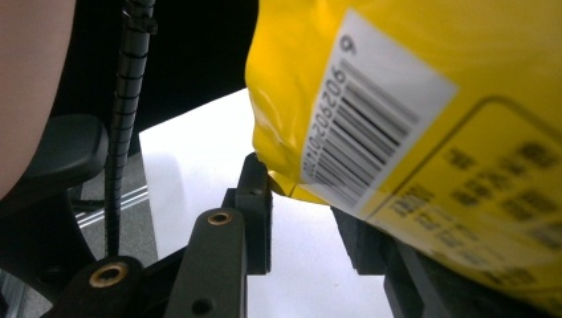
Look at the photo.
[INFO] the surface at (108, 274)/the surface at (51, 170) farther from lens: surface at (51, 170)
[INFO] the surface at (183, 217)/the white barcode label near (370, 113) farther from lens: surface at (183, 217)
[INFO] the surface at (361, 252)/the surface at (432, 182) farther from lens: surface at (361, 252)
